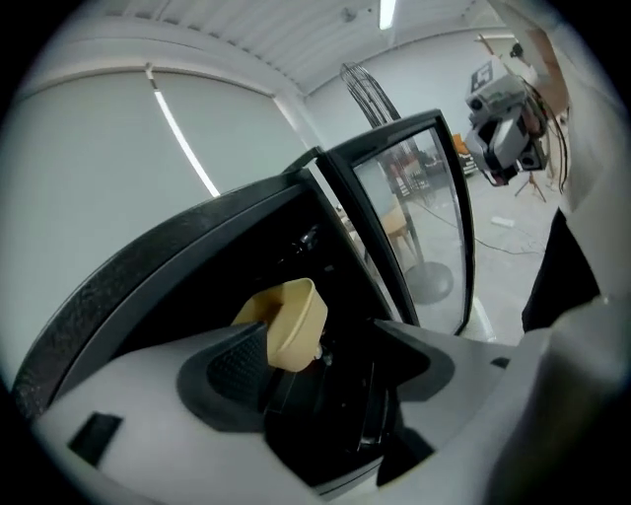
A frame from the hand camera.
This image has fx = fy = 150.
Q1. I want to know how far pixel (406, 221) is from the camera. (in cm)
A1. 31.2 cm

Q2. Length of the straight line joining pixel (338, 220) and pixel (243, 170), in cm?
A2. 96.5 cm

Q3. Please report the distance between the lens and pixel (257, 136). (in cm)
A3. 108.4 cm

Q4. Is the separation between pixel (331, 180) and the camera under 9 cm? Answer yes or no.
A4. no

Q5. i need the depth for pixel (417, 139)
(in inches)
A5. 10.4 in

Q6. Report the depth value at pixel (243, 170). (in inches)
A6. 34.5 in

